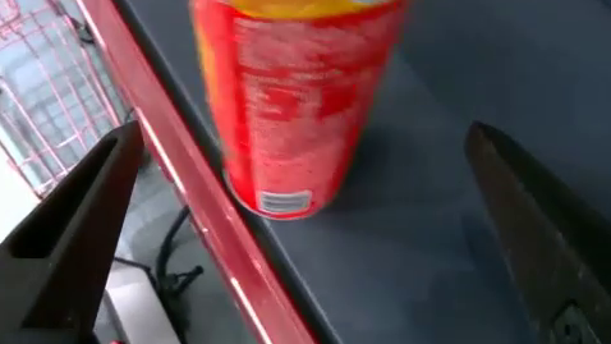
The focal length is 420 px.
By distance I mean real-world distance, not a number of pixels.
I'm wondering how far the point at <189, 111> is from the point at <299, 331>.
5.5 in
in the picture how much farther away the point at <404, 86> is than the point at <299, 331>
2.2 in
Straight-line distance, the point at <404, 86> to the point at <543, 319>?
7.7 in
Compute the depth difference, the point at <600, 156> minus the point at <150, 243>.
-33.7 in
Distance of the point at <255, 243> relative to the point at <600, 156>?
8.2 in
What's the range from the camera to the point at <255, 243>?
8.9 in
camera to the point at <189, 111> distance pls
9.8 in
